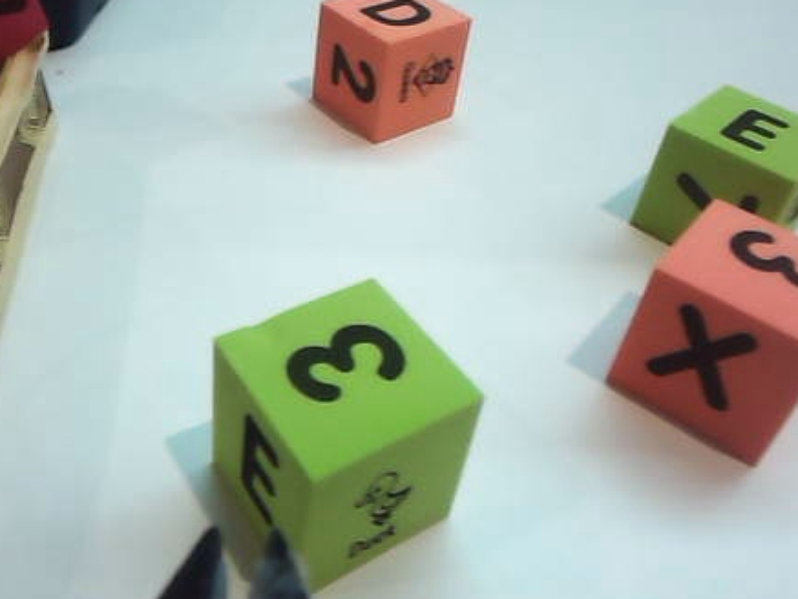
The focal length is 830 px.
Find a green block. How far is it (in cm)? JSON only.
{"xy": [347, 415], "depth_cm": 19.5}
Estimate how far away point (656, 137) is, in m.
0.409
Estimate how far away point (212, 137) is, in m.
0.378
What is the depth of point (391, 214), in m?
0.343
